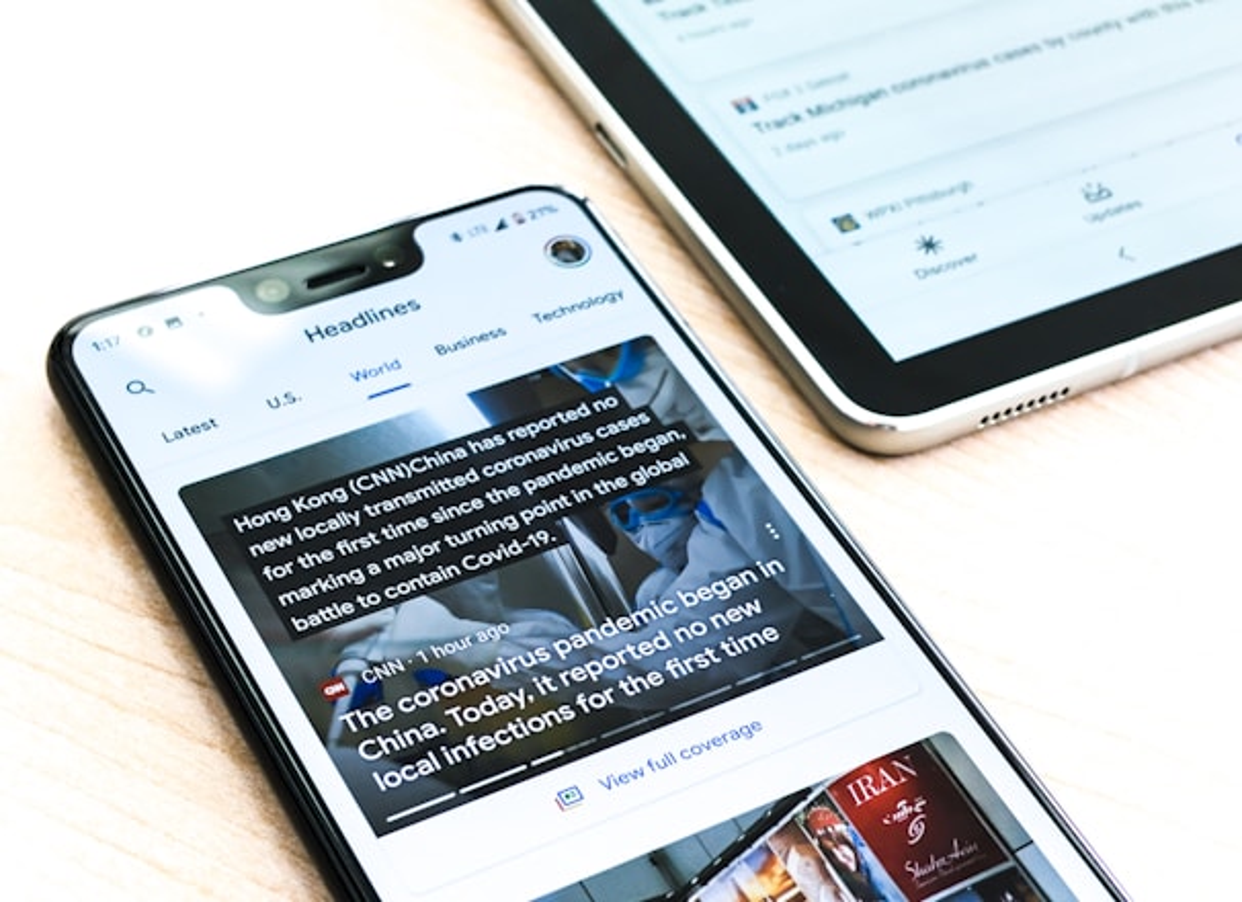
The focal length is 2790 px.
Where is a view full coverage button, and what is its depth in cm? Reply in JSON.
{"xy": [679, 757], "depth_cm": 33.2}
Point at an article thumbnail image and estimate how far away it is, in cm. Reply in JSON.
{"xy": [521, 579], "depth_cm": 34.5}
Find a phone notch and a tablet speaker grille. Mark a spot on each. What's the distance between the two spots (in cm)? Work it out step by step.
Phone notch: pixel (328, 271), depth ≈ 37.4 cm
Tablet speaker grille: pixel (1025, 406), depth ≈ 37.8 cm
Offset across the image ≈ 9.6 cm
Depth offset = 37.8 - 37.4 = 0.4 cm
Total distance = sqrt(offset across the image^2 + depth offset^2) = sqrt(9.6^2 + 0.4^2) = 9.6 cm
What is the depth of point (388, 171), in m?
0.402
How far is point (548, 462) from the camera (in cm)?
35.8
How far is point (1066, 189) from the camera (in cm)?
39.6
